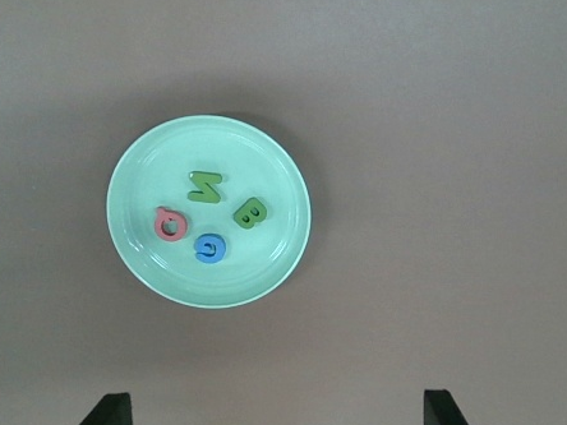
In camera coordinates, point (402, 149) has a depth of 49.0 cm.
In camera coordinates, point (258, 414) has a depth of 58.7 cm.
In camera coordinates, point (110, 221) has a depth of 48.7 cm.
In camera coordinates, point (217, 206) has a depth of 50.8 cm.
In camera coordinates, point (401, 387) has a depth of 57.3 cm.
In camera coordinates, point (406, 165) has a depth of 49.4 cm.
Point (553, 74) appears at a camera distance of 46.4 cm.
